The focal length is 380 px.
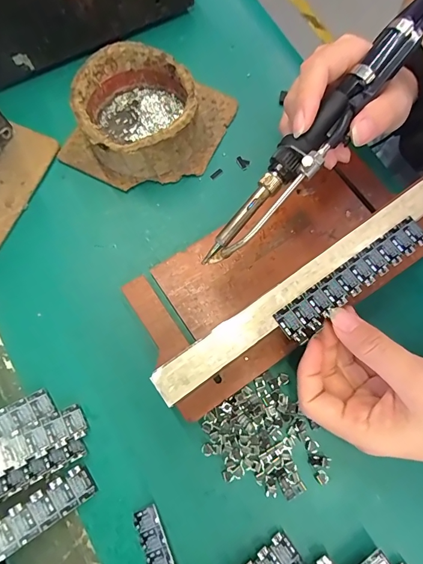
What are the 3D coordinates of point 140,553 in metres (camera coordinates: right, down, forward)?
(-0.040, 0.157, 0.218)

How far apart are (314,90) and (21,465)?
0.882ft

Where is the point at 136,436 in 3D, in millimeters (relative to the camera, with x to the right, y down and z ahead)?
(-47, 97, 239)

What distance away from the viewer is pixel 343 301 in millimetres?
217

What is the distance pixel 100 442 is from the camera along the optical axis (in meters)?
0.24

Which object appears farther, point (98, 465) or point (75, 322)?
point (75, 322)

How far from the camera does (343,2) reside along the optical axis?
1.33 m

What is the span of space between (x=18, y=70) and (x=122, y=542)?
13.38 inches

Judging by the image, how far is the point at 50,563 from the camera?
22.4 centimetres

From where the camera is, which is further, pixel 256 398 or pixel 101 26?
pixel 101 26

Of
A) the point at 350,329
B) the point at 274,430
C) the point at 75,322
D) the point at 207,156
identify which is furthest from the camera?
the point at 207,156

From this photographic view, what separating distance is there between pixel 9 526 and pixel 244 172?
26.6 cm

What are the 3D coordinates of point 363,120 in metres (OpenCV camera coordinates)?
(0.087, -0.092, 0.214)

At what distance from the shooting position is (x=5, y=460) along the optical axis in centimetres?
22.0

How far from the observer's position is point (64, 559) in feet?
0.73

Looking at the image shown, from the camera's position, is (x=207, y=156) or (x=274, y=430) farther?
(x=207, y=156)

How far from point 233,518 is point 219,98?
29.9cm

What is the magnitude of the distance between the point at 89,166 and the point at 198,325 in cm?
14.8

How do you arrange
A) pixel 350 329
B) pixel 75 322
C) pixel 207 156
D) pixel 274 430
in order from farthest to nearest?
pixel 207 156 → pixel 75 322 → pixel 274 430 → pixel 350 329

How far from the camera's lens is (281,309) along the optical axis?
21.8 cm

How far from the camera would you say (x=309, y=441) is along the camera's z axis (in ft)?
0.75

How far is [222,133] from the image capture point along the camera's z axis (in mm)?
299

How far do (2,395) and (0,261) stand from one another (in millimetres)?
90
